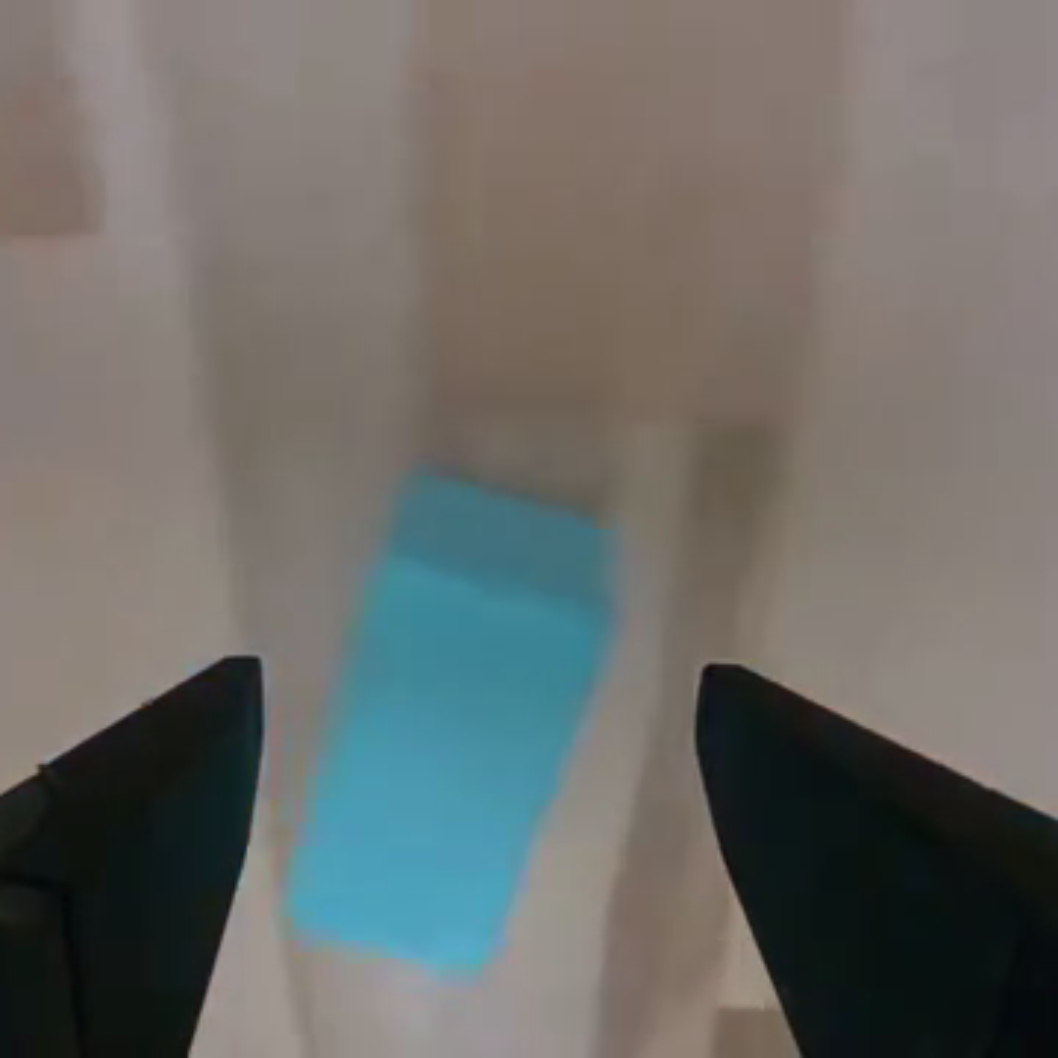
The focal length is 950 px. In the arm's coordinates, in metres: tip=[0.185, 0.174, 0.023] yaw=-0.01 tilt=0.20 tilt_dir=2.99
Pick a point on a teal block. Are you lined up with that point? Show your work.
Teal block: pixel (462, 721)
Where the gripper would land: (496, 656)
Offset right in the image ≈ -0.004 m
Offset up in the image ≈ -0.010 m
Image right, in the arm's axes = (cos(yaw), sin(yaw)) = (cos(-0.01), sin(-0.01)) = (1.000, -0.010)
Image up, in the arm's axes = (-sin(yaw), cos(yaw)) = (0.010, 1.000)
Move = offset right × image right + offset up × image up = -0.004 × (1.000, -0.010) + (-0.010) × (0.010, 1.000) = (-0.004, -0.010) m
Goal = tip + move = (0.185, 0.174) + (-0.004, -0.010) = (0.181, 0.164) m
Length of the move = √((-0.004)² + (-0.010)²) = 0.011 m
Lined up (within 0.02 m)? 0.011 < 0.02, so yes
